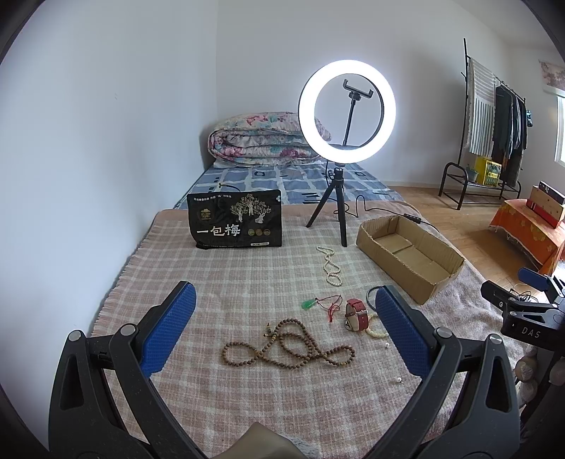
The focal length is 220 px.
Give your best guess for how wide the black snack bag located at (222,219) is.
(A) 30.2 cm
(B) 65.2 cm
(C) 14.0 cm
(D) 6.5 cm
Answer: (C) 14.0 cm
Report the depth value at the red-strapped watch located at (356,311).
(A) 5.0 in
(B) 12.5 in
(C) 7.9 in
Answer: (B) 12.5 in
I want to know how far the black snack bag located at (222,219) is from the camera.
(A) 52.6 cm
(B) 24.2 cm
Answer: (A) 52.6 cm
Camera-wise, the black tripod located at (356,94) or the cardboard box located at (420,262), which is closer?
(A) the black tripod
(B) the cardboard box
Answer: (A) the black tripod
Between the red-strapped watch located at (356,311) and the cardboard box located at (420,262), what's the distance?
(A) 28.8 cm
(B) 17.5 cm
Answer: (A) 28.8 cm
